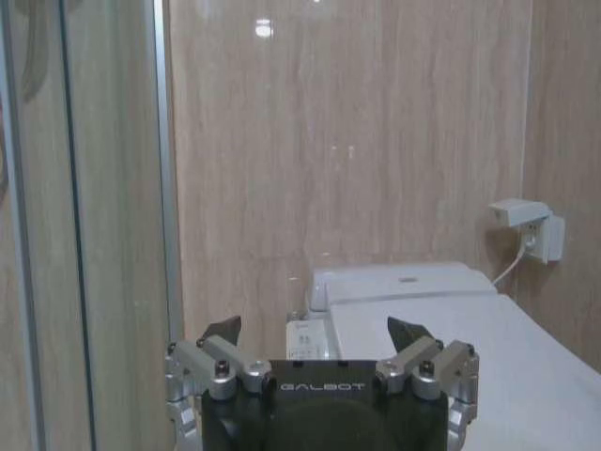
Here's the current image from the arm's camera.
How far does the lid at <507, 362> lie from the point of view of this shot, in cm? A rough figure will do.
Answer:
Roughly 53 cm from the viewpoint.
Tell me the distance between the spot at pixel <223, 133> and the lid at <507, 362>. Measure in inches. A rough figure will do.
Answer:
About 31 in.
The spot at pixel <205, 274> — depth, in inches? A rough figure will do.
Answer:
Around 36 in.
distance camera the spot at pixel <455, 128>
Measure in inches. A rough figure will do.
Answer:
The depth is 37 in.
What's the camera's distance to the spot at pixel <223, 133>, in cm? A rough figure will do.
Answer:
Close to 89 cm.
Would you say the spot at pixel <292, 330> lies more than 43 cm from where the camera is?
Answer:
Yes.
